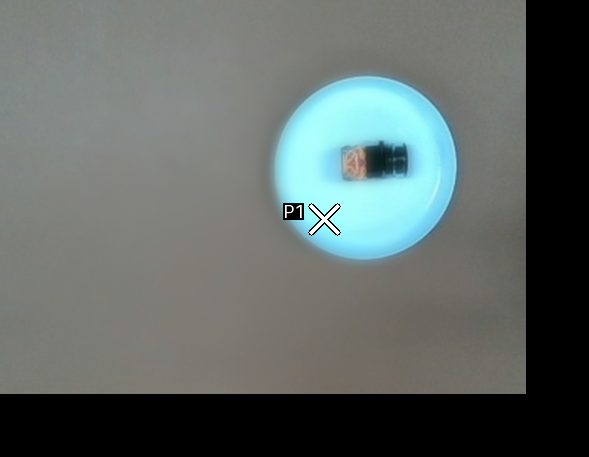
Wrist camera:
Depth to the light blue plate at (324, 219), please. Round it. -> approximately 24 in
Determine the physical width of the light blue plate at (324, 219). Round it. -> approximately 7 in
